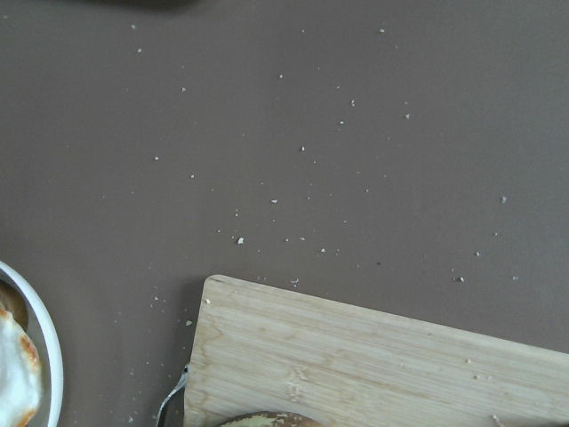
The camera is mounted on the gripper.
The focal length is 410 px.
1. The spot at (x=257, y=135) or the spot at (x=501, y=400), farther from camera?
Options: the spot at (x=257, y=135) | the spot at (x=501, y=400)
the spot at (x=257, y=135)
